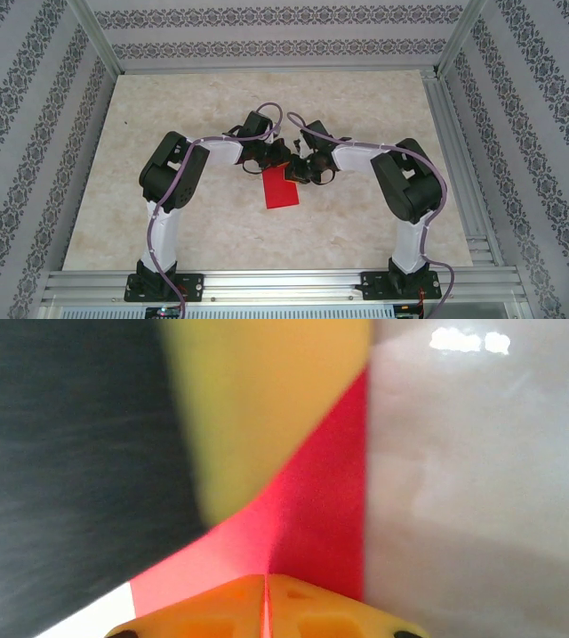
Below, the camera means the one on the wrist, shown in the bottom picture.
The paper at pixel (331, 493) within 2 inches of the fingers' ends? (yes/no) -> Yes.
